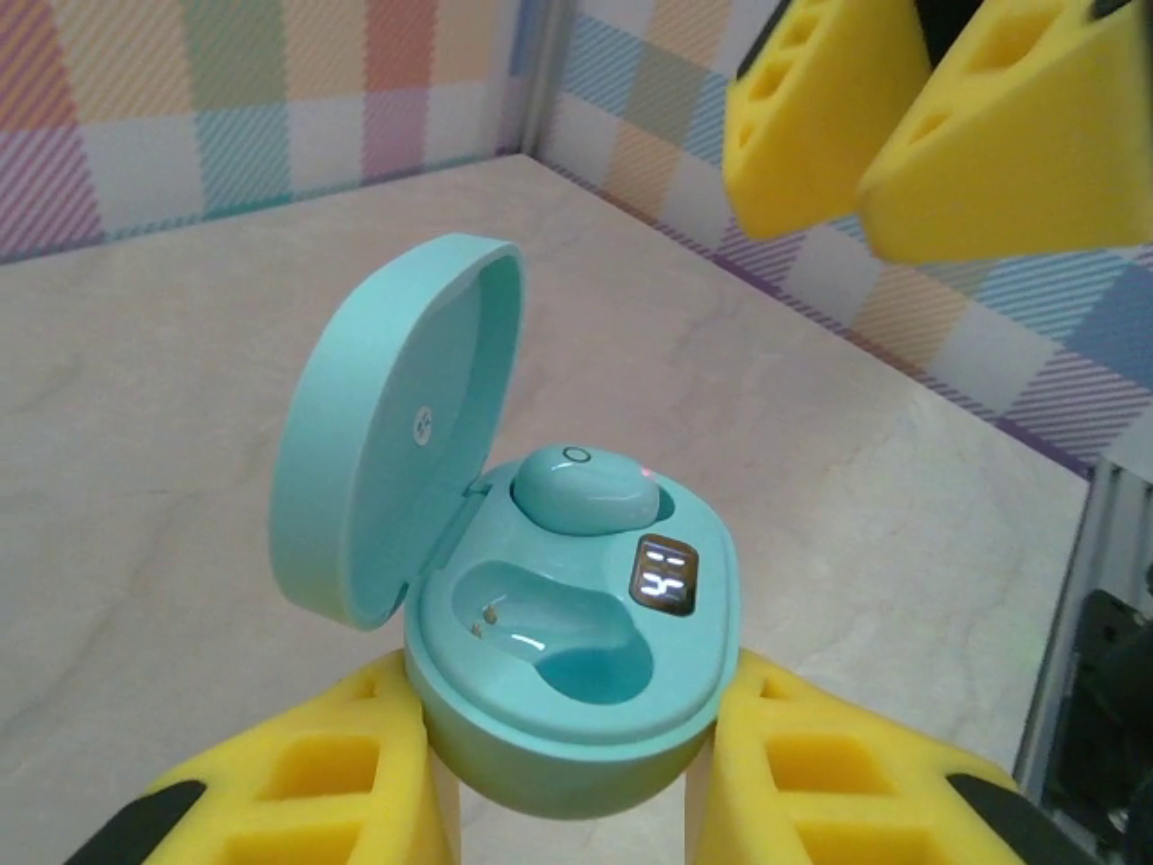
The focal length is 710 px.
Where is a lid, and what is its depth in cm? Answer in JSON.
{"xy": [435, 382], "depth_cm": 9.2}
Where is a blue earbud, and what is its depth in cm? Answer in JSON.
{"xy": [573, 491], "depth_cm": 9.7}
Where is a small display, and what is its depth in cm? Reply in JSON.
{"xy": [667, 563], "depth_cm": 9.3}
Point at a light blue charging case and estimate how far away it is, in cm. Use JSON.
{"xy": [514, 620], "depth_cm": 8.4}
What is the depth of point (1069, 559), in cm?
54.4
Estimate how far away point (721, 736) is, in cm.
6.8
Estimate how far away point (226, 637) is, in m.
0.342
